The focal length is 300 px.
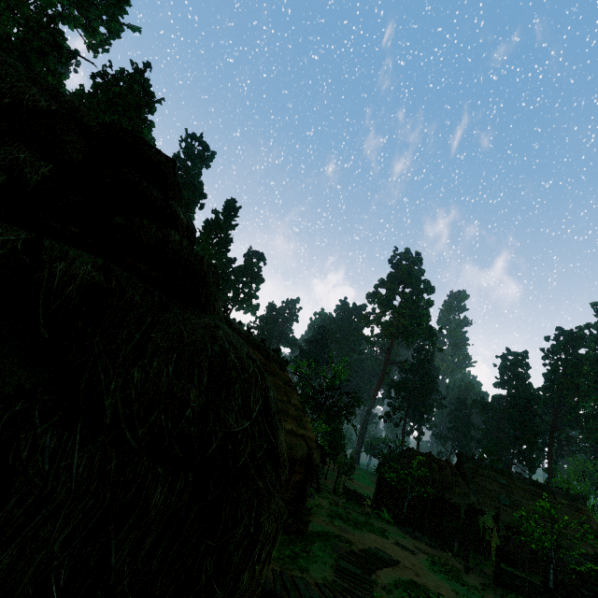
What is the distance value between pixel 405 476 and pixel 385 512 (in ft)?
10.9

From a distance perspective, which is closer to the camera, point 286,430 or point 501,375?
point 286,430

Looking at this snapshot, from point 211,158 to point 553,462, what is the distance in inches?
3851

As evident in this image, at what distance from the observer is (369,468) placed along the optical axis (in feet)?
254

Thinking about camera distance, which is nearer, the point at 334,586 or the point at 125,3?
the point at 334,586

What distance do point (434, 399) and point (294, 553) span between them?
65.3 metres

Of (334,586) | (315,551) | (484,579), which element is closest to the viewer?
(334,586)

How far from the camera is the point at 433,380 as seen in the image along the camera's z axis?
64.4 m

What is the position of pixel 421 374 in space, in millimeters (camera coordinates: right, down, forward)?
(27404, 16776, 66688)

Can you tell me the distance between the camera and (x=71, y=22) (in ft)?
121

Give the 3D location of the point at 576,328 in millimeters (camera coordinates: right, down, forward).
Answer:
(60806, 6460, 65625)

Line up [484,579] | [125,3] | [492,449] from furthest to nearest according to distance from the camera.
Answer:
1. [492,449]
2. [125,3]
3. [484,579]

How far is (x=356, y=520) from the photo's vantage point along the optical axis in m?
19.8

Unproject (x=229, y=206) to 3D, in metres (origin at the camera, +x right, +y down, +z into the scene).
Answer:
(-13.34, -17.63, 57.28)

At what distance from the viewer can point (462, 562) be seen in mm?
20328

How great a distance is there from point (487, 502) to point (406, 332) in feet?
138

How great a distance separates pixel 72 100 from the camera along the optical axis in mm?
3092

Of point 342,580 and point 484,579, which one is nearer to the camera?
point 342,580

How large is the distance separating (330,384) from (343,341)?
3858 centimetres

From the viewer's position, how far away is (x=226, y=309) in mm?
14898

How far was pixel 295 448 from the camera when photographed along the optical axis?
45.3 ft

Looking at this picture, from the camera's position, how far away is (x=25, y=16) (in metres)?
23.2

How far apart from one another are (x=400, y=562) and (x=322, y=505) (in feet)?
19.5
